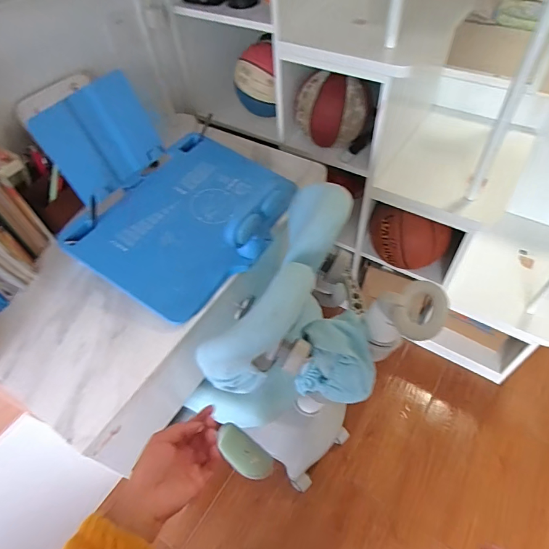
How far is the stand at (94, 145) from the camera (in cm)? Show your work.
Opposite edges: (54, 164), (146, 109)
Physical size: about 23.3 cm
Apparent size = sqrt((146 - 54)^2 + (164 - 109)^2) = 107 px
Focal length: about 380 px
Depth = focal length * physical size / apparent size = 380 * 23.3 / 107 = 82.7 cm
